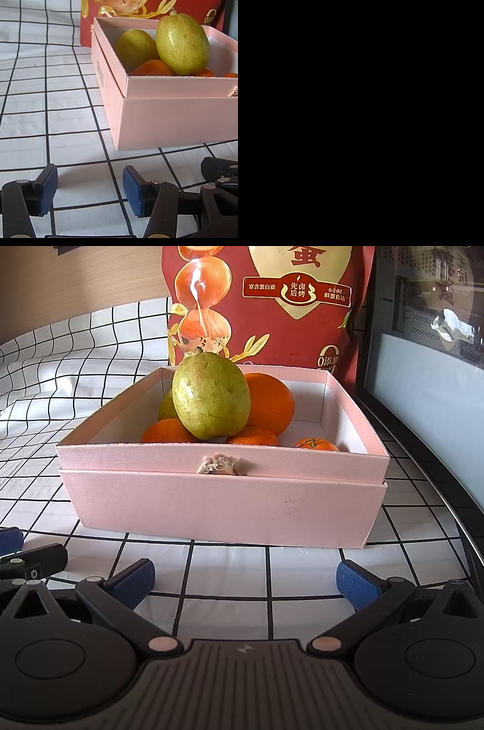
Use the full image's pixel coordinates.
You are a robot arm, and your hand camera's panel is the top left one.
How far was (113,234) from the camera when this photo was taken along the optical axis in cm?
13.3

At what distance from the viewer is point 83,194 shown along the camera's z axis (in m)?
0.157

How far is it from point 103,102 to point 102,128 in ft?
0.142

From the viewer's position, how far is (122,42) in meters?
0.278

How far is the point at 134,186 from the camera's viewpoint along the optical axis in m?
0.114

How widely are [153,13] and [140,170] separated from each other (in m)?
0.253

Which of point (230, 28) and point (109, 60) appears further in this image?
point (230, 28)

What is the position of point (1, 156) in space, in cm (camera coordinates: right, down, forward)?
(-9.6, 3.1, 17.4)

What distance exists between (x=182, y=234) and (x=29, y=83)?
0.242 metres

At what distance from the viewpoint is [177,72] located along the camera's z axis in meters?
0.240

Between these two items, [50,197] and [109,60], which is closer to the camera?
[50,197]

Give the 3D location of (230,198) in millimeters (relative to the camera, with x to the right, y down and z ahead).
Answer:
(45, 31, 82)

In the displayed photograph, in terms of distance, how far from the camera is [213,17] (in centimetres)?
34.5

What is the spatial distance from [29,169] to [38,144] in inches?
1.17

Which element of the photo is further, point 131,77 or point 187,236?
point 131,77

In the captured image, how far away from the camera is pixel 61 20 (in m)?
0.379

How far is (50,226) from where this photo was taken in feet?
0.434
